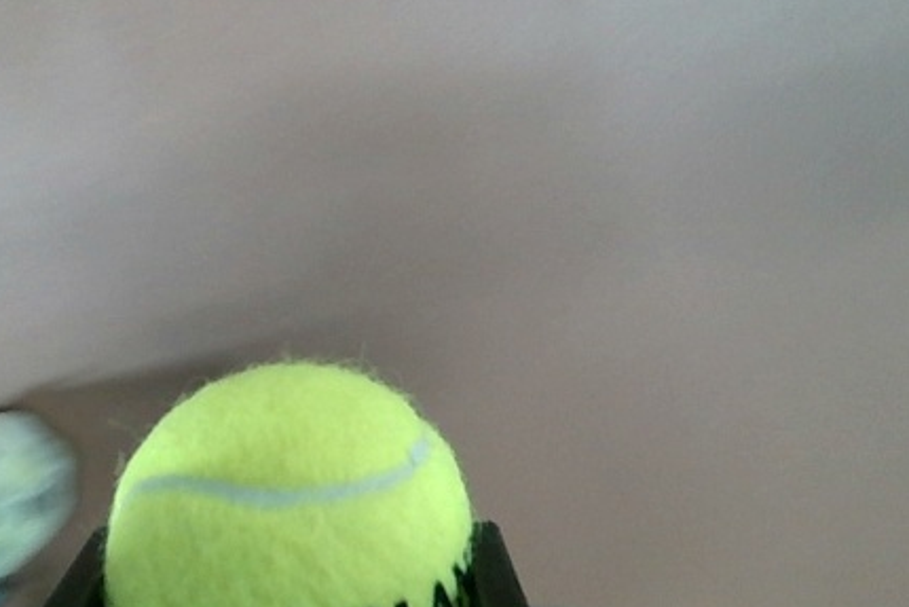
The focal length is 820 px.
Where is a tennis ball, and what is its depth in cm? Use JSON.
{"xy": [290, 536], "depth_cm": 11.9}
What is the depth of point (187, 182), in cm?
38.7
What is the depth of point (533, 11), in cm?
34.0
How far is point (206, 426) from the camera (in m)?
0.135
